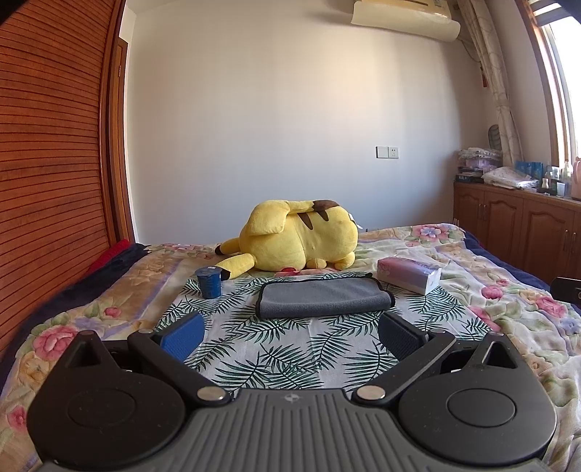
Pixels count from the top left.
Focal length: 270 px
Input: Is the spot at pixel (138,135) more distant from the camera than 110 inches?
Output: no
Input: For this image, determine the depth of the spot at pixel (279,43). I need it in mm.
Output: 1499 millimeters
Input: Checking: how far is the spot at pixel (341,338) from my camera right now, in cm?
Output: 45.8 centimeters
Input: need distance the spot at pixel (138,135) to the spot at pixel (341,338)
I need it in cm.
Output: 198.4 centimeters
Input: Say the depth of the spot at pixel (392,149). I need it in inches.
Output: 68.5 inches
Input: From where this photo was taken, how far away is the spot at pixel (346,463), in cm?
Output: 3.8 centimeters
